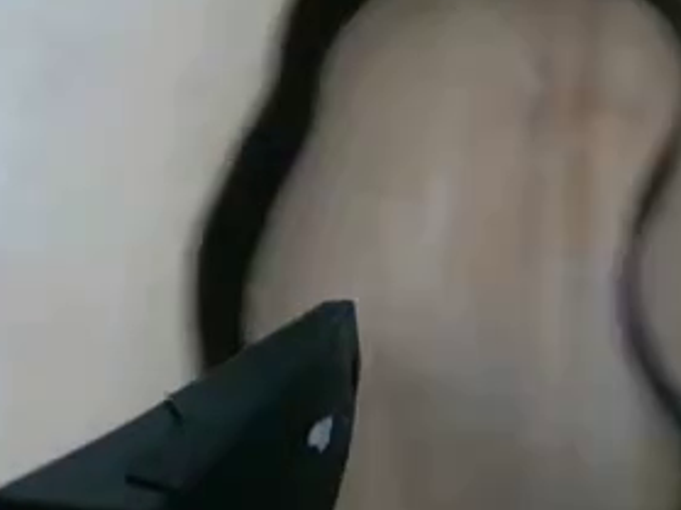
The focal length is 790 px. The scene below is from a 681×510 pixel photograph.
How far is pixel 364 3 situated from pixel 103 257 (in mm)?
61

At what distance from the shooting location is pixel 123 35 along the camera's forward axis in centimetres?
15.5

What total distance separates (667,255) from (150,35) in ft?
0.330

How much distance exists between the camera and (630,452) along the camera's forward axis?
104 millimetres

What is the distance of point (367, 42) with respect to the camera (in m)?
0.139

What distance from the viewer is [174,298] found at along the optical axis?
133 mm

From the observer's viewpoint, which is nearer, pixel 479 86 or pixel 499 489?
pixel 499 489

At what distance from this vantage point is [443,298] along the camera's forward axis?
11.9 cm

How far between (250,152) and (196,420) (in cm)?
6.7

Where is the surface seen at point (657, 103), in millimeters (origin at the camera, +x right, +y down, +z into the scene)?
(50, -24, 119)

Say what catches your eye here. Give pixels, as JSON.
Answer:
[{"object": "black rubber band", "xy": [301, 54]}]

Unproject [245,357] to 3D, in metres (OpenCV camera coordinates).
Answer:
(-0.010, 0.011, 0.089)

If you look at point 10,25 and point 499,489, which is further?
point 10,25

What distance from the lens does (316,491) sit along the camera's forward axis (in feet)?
0.298

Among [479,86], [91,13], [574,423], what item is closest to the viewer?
[574,423]

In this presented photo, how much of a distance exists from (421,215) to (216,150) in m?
0.038

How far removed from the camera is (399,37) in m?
0.137

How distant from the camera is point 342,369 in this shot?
3.81 inches
